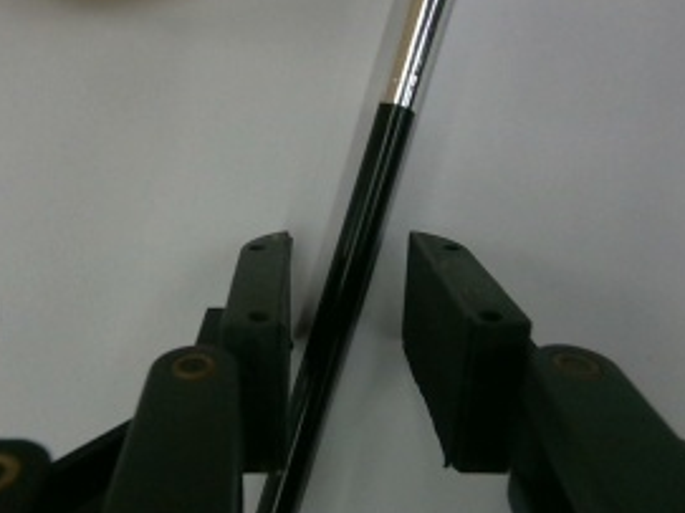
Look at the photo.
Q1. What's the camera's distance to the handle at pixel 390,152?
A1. The distance from the camera to the handle at pixel 390,152 is 0.115 m.

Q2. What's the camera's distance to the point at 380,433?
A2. The distance from the camera to the point at 380,433 is 0.119 m.

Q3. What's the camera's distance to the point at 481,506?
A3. The distance from the camera to the point at 481,506 is 0.119 m.

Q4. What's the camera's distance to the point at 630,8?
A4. The distance from the camera to the point at 630,8 is 0.115 m.

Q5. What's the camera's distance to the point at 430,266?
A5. The distance from the camera to the point at 430,266 is 0.086 m.

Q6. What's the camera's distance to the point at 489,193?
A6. The distance from the camera to the point at 489,193 is 0.116 m.

